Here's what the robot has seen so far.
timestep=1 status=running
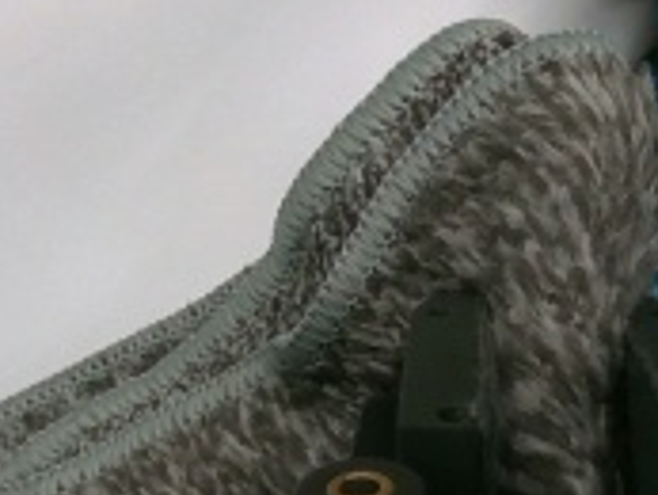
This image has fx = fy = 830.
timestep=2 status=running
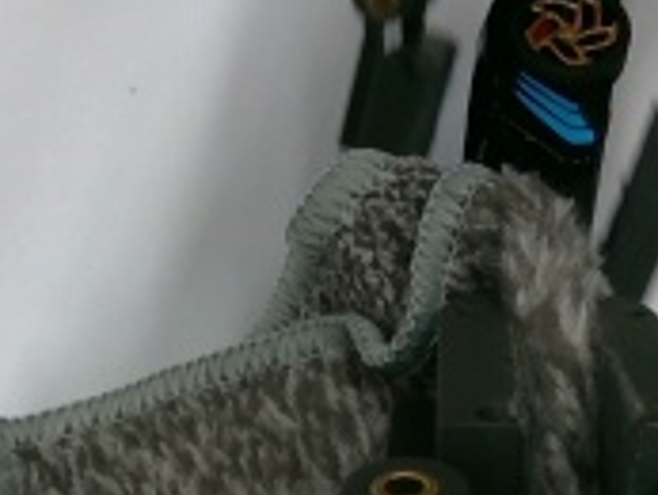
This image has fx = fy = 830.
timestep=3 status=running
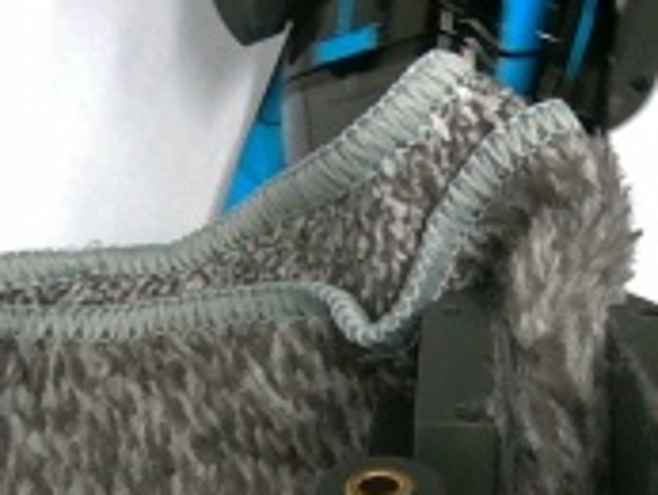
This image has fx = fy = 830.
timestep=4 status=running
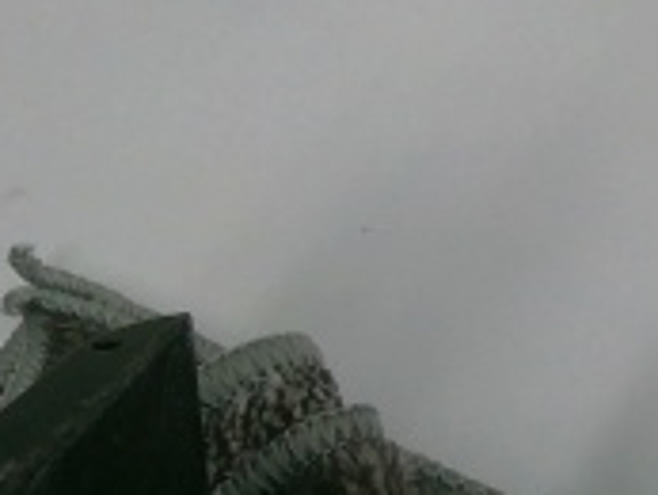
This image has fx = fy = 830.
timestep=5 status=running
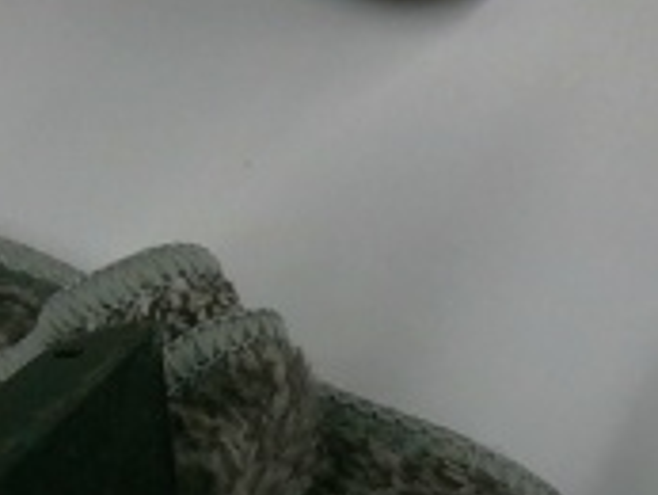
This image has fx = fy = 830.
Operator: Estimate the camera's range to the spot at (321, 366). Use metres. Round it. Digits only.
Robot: 0.17
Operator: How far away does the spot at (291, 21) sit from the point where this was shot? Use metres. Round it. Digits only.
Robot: 0.21
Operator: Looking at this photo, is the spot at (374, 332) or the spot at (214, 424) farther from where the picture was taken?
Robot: spot at (374, 332)
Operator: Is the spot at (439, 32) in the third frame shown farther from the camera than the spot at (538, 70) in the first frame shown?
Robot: Yes
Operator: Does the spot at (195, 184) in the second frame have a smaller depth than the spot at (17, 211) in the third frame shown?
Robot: No
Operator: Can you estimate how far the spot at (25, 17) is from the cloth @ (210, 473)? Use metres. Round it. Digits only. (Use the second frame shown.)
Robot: 0.17
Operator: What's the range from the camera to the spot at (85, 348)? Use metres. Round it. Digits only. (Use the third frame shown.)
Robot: 0.14
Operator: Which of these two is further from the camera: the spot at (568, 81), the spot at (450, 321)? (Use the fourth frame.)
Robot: spot at (568, 81)
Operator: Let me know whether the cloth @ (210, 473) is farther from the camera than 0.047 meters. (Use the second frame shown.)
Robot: Yes
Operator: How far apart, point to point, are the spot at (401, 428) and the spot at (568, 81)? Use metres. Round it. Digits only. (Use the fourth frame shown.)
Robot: 0.10
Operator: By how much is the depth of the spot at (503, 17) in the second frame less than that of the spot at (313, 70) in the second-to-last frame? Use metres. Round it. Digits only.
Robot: 0.09
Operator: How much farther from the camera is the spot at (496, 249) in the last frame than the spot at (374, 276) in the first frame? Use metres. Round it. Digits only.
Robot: 0.06
